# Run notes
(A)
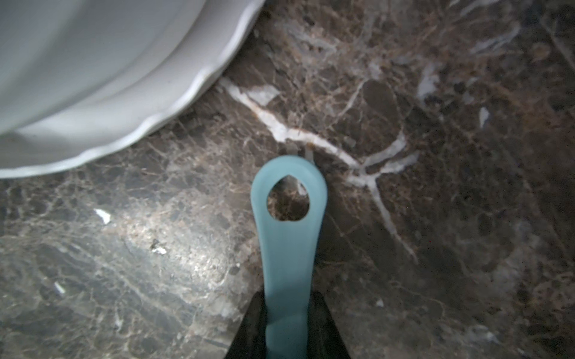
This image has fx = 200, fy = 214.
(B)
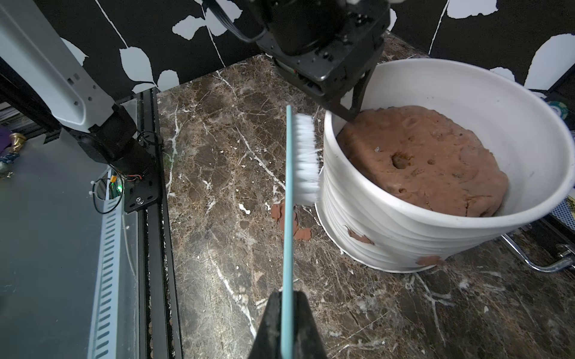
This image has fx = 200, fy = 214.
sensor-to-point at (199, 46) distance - 58.0cm
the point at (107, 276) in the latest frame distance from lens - 33.8cm
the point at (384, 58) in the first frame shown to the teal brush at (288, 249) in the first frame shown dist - 8.9cm
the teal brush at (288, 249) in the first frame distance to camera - 8.3cm
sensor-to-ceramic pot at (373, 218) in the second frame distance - 17.9cm
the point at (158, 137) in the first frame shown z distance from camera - 9.0cm
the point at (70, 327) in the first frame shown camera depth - 9.8cm
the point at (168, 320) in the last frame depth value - 29.8cm
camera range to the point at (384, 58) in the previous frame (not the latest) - 9.0cm
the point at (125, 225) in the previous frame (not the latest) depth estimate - 9.4cm
